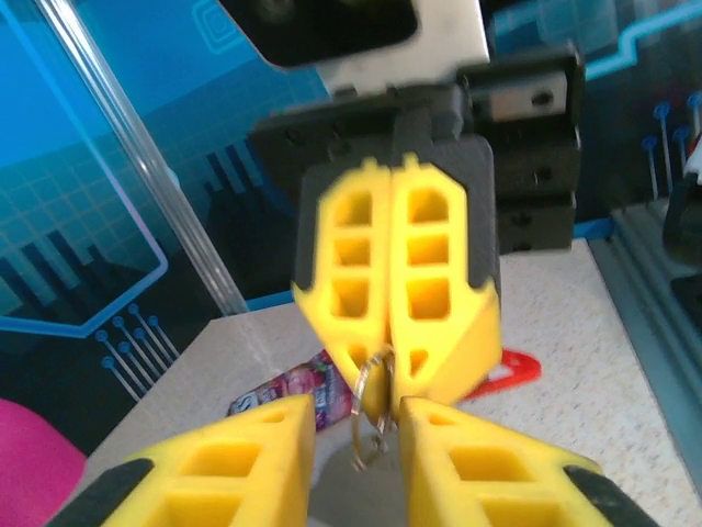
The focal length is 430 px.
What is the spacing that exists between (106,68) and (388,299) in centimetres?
85.1

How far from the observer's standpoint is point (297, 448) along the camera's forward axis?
73 mm

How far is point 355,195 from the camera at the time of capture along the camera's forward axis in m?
0.115

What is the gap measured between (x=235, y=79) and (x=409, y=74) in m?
0.655

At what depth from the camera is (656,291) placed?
0.456 m

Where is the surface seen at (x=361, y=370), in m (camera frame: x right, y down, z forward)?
(0.002, 0.025, 0.098)

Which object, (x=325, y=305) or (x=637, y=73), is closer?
(x=325, y=305)

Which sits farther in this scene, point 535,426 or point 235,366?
point 235,366

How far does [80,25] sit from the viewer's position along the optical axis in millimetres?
714

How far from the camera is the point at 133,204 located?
77.5cm

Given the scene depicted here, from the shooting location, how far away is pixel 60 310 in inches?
24.63

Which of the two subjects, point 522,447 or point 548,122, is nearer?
point 522,447

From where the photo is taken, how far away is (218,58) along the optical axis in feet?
2.268

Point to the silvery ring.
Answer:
[372, 389]

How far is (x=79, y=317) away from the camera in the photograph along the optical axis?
25.47 inches

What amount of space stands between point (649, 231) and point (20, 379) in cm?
85.1

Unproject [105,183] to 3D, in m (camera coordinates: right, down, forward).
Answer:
(-0.424, -0.136, 0.733)

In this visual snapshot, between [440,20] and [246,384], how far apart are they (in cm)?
58.1
